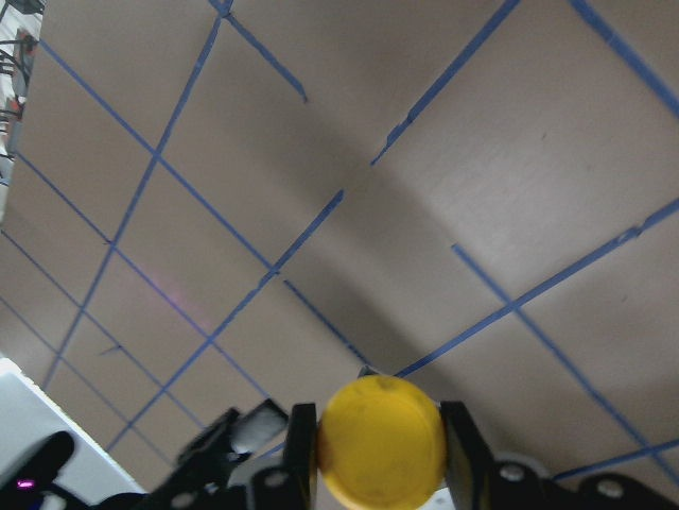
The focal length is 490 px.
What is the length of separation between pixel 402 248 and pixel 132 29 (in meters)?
0.444

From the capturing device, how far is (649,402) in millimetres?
572

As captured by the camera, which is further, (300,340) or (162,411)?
(162,411)

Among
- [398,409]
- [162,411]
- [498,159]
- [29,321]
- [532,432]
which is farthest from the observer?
[29,321]

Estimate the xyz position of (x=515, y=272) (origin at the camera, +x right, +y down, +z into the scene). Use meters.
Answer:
(0.199, 0.020, 0.566)

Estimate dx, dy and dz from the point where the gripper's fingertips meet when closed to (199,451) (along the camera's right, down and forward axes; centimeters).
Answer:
(-11.7, 8.7, 20.5)

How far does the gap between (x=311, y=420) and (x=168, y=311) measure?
0.813 m

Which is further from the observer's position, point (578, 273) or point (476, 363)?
point (476, 363)

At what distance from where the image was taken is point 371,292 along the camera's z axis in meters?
0.670

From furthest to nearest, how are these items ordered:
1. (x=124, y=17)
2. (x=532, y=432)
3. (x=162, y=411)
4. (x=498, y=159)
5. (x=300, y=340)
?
(x=162, y=411), (x=300, y=340), (x=532, y=432), (x=124, y=17), (x=498, y=159)

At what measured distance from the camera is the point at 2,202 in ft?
3.322

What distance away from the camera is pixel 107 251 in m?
0.887

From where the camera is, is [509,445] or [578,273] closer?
[578,273]

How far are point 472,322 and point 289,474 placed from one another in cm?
54.1

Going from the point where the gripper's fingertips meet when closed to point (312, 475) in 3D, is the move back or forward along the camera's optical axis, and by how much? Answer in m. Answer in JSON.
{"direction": "back", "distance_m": 0.022}

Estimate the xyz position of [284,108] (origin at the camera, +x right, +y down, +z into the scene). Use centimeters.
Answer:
(-6.8, -17.5, 59.0)

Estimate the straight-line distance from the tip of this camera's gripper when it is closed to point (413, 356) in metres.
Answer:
0.547

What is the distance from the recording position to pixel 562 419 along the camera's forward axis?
2.087ft

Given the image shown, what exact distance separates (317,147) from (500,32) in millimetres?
237

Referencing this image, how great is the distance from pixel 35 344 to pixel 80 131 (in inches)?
27.24

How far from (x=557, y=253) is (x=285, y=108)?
351 mm

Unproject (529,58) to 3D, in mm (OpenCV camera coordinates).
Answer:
(174, -181, 455)

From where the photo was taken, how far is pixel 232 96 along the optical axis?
0.613 m

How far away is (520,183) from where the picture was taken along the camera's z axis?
0.514 m

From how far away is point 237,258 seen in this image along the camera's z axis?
0.751 meters

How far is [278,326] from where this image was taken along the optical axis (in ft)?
2.580

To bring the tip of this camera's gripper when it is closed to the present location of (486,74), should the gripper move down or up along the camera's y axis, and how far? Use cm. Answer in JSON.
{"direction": "up", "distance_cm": 23.2}
